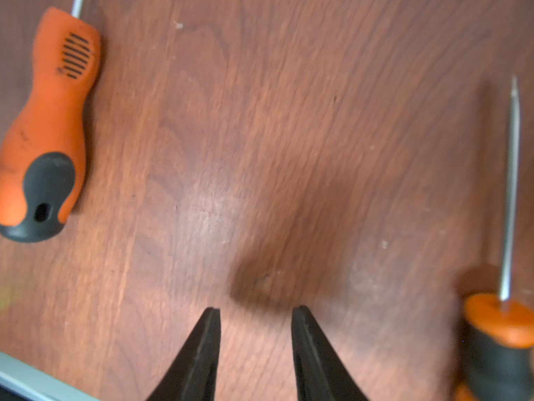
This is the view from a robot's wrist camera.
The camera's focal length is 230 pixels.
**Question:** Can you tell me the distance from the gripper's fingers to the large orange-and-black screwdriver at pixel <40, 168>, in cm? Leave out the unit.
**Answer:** 10.1

